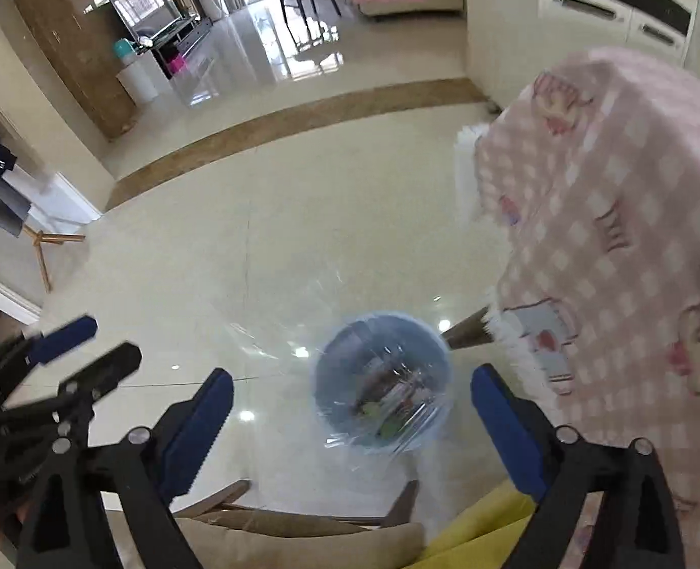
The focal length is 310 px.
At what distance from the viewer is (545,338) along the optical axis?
8.00 inches

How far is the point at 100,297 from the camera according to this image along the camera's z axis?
42.05 inches

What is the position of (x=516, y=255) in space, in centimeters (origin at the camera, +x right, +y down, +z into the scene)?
(12.7, -2.3, 21.4)

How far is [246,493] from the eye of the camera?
666 mm

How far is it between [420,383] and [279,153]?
1.032 metres

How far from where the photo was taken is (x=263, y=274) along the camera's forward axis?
93.7 cm

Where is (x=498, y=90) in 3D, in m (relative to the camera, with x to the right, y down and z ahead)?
(0.604, -0.789, 0.978)

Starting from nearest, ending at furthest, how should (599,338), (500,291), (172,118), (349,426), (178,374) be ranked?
(599,338), (500,291), (349,426), (178,374), (172,118)

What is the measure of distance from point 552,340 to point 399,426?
0.521 metres

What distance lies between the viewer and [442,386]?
52.0 cm

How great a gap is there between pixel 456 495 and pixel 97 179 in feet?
7.384

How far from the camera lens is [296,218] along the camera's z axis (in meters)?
1.008

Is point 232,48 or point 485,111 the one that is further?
point 232,48

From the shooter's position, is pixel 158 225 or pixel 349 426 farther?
pixel 158 225

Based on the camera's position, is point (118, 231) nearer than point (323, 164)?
No

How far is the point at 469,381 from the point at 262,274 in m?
0.667

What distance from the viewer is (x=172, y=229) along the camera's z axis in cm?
112.4

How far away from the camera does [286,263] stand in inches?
36.88

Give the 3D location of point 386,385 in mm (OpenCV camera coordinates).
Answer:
(83, 231, 687)

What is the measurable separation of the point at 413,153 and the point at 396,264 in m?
0.469

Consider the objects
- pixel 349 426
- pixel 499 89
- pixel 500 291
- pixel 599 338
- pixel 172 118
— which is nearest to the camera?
pixel 599 338

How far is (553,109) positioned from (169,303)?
1.134 metres

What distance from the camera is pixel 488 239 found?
85.0 cm
